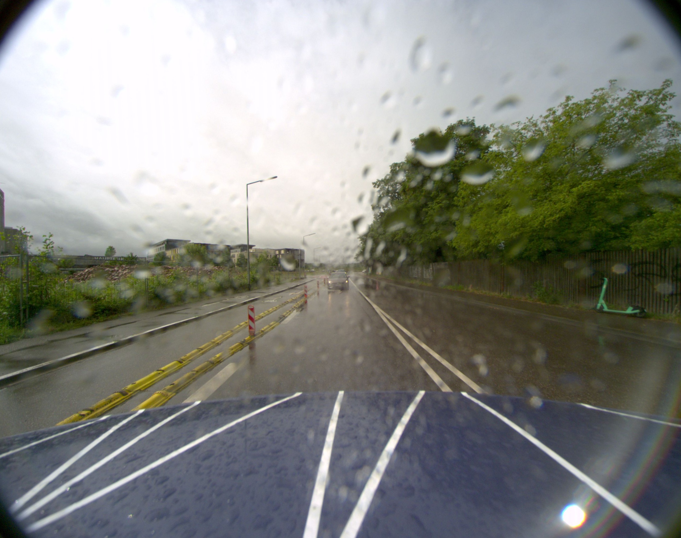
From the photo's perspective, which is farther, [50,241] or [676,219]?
[50,241]

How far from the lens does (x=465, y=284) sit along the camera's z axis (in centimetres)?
1632

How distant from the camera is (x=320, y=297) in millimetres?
20759

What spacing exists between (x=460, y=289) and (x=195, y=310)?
15416 millimetres

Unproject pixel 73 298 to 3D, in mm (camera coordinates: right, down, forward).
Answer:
(-8834, 868, 7889)

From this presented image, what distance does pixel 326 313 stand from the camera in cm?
935

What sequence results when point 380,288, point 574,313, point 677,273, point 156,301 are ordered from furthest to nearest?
point 380,288, point 156,301, point 574,313, point 677,273

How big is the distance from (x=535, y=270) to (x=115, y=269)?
3391 cm

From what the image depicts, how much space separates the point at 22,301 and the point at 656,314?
59.1 ft

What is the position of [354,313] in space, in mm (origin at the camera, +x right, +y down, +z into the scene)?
(478, 1605, 9100)

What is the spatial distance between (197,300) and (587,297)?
16.8 metres

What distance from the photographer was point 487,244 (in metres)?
10.4

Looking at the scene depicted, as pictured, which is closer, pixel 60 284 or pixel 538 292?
pixel 60 284

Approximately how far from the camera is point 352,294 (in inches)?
642

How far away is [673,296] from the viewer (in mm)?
6611

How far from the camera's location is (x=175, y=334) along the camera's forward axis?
6769 mm

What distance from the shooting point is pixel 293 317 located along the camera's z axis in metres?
8.78

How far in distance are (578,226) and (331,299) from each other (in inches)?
438

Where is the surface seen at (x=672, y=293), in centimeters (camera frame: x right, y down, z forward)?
(919, 61, 664)

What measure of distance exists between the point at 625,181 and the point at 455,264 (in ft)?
34.8

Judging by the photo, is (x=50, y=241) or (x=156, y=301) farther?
(x=156, y=301)

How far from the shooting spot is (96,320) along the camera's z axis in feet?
24.7

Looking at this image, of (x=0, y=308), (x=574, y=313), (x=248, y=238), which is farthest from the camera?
(x=248, y=238)
